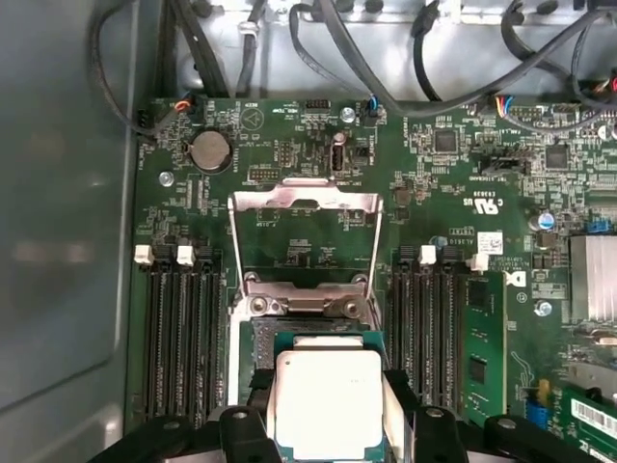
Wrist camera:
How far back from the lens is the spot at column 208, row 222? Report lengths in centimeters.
Its depth is about 19.9 cm.

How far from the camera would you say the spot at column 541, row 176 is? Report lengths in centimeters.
Approximately 19.8 cm.

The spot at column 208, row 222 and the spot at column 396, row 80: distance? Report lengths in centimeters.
Somewhere around 13.0 cm.

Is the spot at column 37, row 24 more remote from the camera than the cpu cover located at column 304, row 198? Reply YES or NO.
NO

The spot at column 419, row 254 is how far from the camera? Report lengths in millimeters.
Roughly 183 mm.

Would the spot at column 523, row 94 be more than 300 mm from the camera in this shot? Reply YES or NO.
NO

